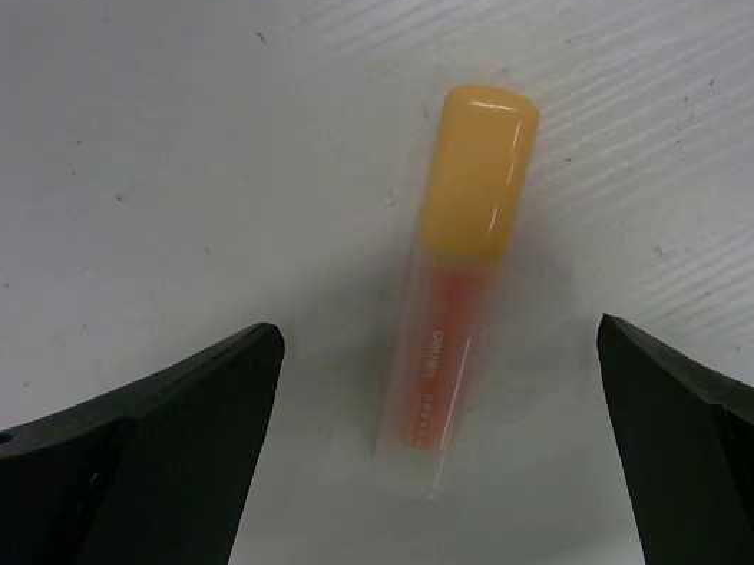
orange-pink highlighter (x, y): x=453, y=300
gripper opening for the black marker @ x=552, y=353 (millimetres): Not in the image.
